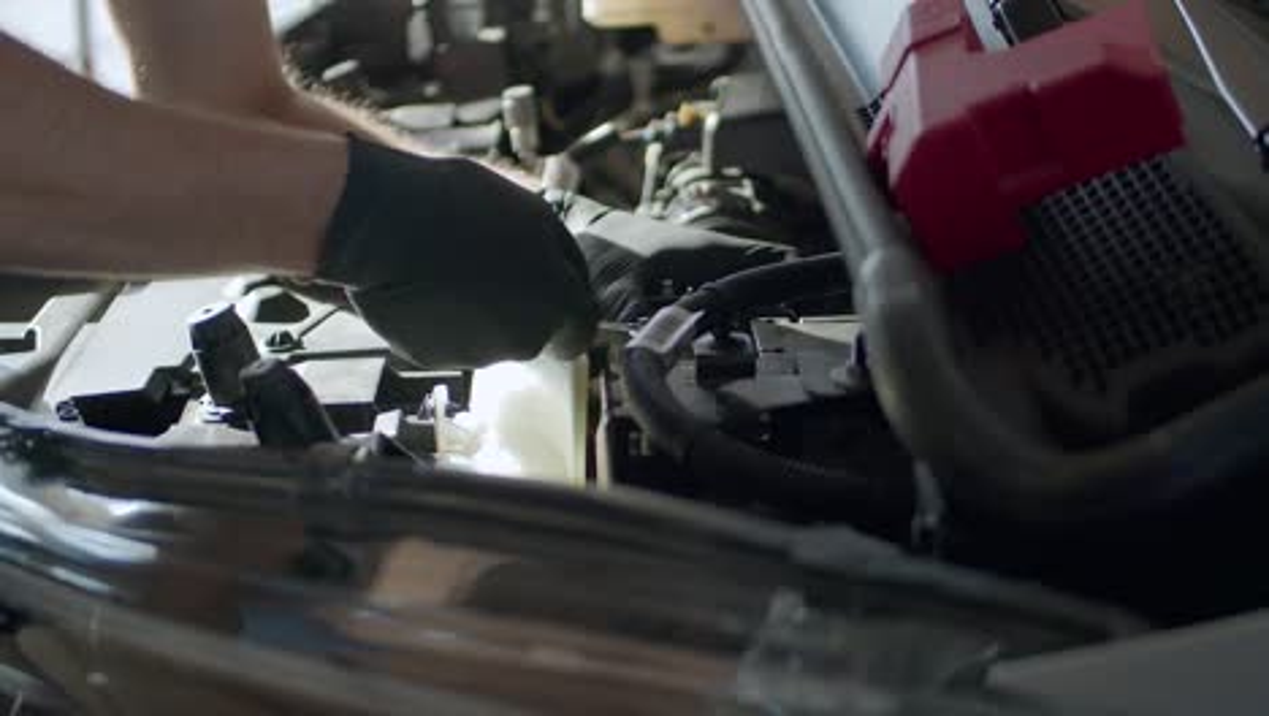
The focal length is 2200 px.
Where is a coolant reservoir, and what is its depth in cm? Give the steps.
Position in the image: (521, 424)
Opposite edges: (437, 443), (584, 408)
Span in pixels = sqrt((584 - 437)**2 + (443 - 408)**2) = 151 px
Physical span ~ 7.9 cm
Depth = focal length * physical span / span in pixels = 2200 * 7.9 / 151 = 115.1 cm
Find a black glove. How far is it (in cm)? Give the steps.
Position in the image: (456, 261)
Opposite edges: (340, 202), (592, 329)
Span in pixels = sqrt((592 - 340)**2 + (329 - 202)**2) = 282 px
Physical span ~ 14.5 cm
Depth = focal length * physical span / span in pixels = 2200 * 14.5 / 282 = 113.1 cm
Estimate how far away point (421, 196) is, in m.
1.11
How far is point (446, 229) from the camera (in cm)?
112.2
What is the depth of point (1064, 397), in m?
0.86
